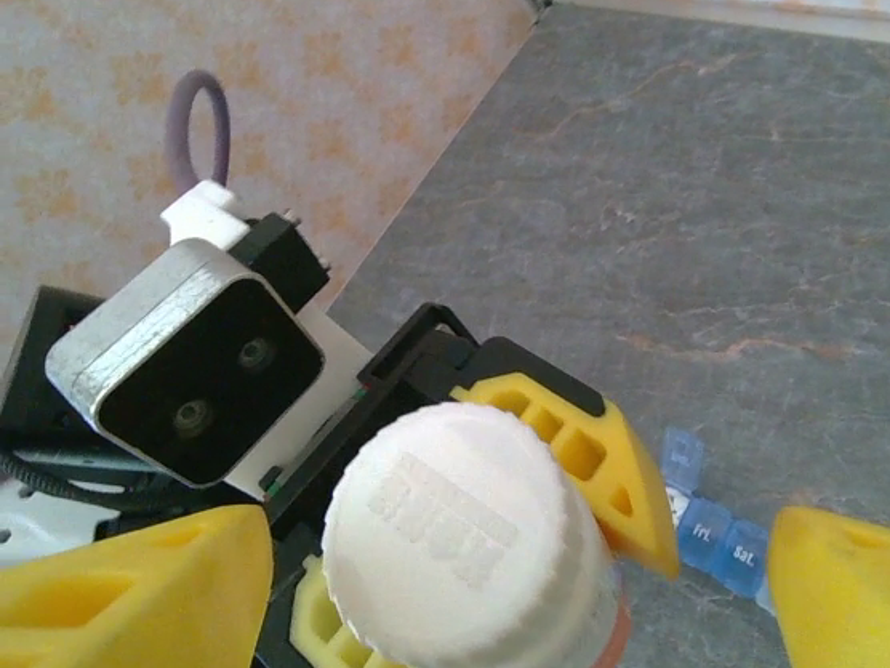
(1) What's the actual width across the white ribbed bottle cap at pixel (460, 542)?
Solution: 1.6in
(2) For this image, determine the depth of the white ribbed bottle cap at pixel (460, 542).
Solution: 3.8in
